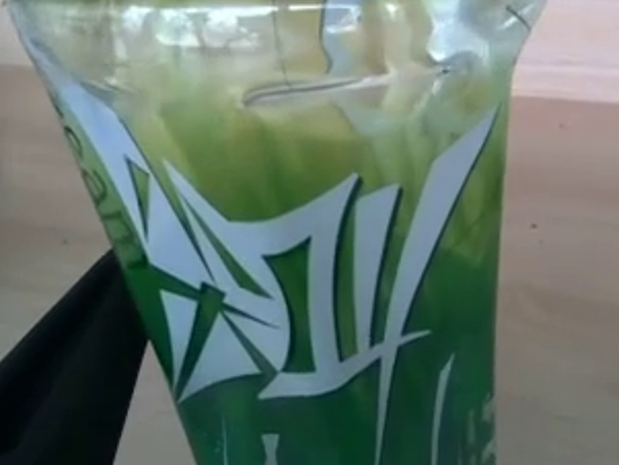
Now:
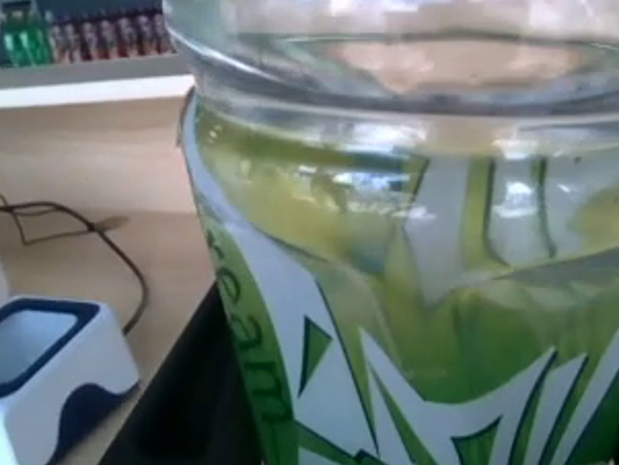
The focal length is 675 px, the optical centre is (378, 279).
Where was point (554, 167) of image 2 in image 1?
moved
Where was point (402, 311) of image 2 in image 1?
moved
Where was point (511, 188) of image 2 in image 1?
moved
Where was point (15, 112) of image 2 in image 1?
out of view
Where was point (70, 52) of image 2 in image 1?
out of view
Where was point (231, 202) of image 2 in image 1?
moved
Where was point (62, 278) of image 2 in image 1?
out of view
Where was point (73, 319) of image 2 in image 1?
out of view
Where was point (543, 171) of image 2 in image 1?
moved
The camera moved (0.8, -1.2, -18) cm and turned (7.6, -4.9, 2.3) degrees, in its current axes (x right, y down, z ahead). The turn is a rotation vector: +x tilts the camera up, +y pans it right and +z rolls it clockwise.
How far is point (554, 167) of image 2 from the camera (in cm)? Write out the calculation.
In image 1: it moved, so can't triangulate
Depth by eye ~ 7.1 cm
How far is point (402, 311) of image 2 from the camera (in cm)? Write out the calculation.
In image 1: it moved, so can't triangulate
Depth by eye ~ 7.4 cm
